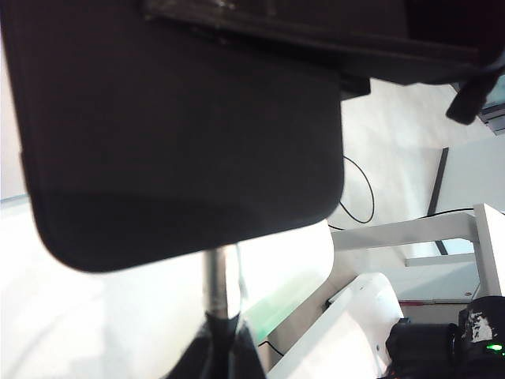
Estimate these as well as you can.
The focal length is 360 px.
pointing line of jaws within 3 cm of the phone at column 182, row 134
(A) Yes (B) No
B
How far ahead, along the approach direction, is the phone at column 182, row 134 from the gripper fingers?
1.3 cm
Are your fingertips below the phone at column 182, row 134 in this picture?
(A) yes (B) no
A
